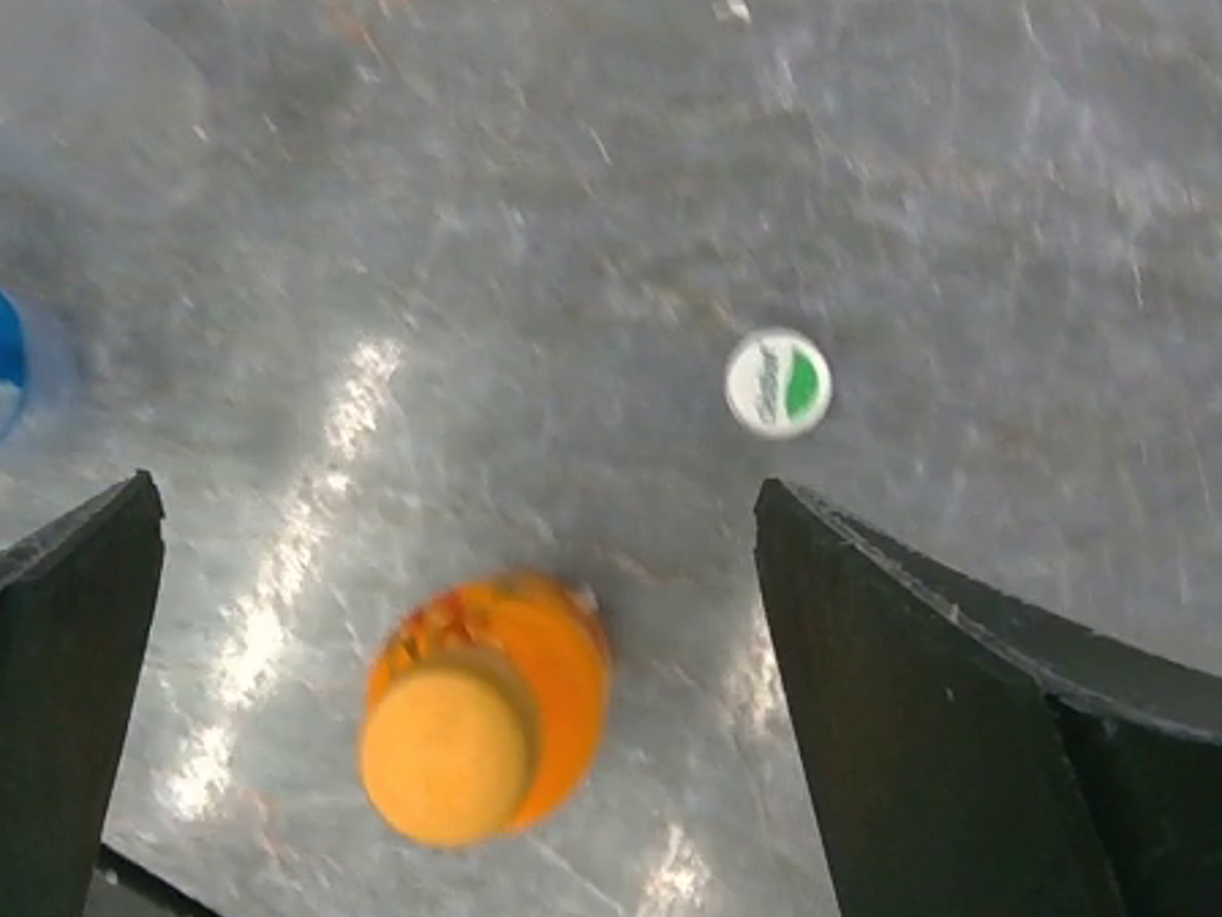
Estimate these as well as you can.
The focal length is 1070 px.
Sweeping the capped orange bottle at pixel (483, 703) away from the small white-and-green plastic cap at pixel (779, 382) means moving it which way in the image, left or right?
Left.
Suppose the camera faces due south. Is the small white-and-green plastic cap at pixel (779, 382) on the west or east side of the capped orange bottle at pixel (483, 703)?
West.
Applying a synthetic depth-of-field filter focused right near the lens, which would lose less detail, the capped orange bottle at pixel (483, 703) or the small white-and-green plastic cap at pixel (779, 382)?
The capped orange bottle.
